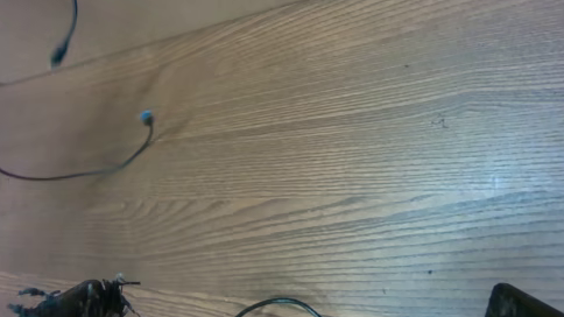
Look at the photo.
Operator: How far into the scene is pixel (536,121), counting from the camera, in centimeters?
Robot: Pixel (536,121) sits about 33.6 centimeters away.
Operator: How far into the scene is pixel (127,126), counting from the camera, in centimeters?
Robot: Pixel (127,126) sits about 61.6 centimeters away.
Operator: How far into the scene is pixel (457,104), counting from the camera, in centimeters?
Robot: Pixel (457,104) sits about 37.3 centimeters away.
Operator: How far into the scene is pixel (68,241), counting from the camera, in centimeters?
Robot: Pixel (68,241) sits about 63.6 centimeters away.
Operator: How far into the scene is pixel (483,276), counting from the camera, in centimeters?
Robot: Pixel (483,276) sits about 33.5 centimeters away.
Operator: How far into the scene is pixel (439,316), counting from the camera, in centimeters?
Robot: Pixel (439,316) sits about 34.7 centimeters away.
